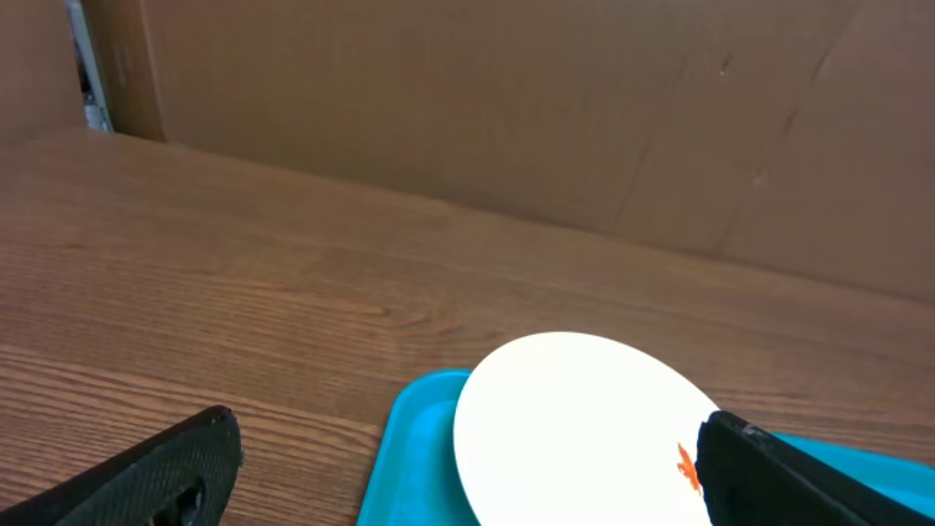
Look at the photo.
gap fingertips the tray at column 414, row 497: 18.7 centimetres
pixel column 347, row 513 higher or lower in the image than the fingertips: lower
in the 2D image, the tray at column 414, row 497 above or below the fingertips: below
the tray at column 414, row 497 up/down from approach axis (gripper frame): down by 15.3 centimetres
